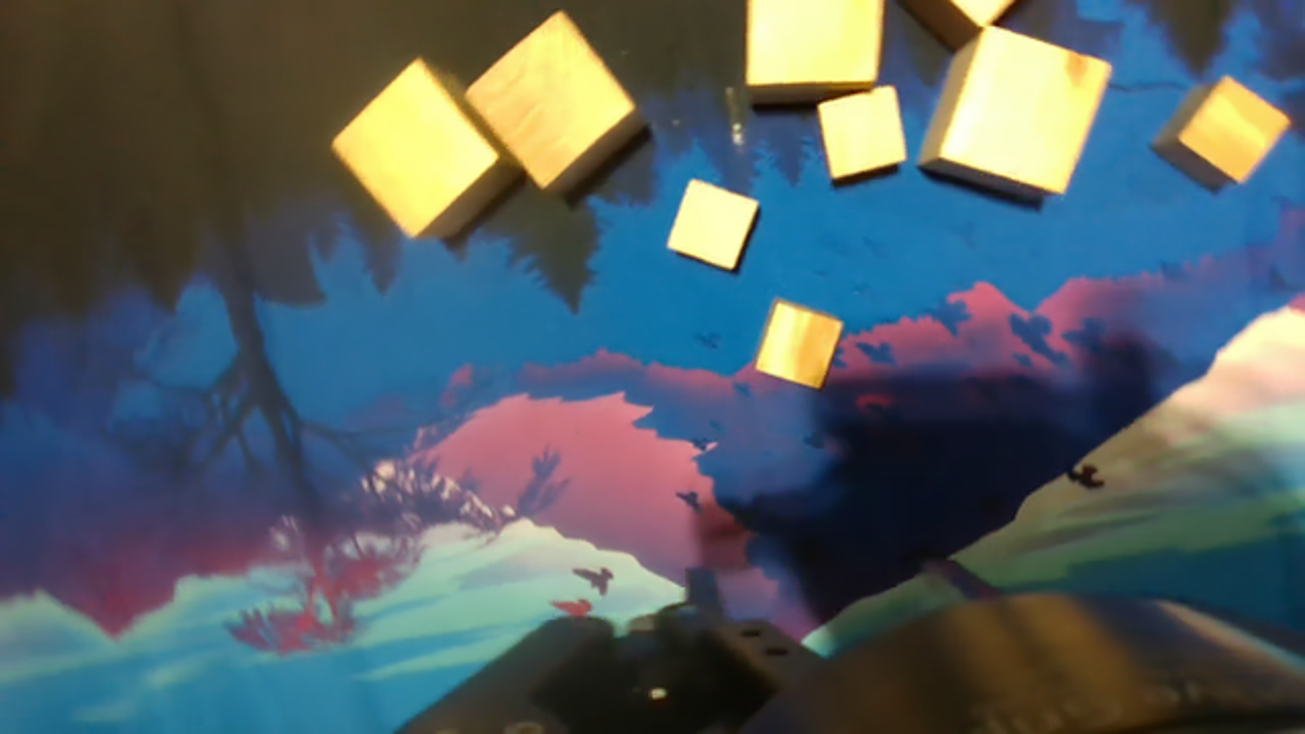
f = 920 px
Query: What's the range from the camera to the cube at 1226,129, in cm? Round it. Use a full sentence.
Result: The cube at 1226,129 is at a depth of 36 centimeters.
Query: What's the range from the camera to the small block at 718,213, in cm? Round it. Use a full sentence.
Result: The small block at 718,213 is at a depth of 38 centimeters.
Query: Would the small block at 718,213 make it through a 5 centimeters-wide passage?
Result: yes
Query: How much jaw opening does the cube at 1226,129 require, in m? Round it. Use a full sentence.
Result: Side to side, the width of the cube at 1226,129 is about 0.04 meters.
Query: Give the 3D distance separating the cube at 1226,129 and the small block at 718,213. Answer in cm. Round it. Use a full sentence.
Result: The distance from the cube at 1226,129 to the small block at 718,213 is 20 centimeters.
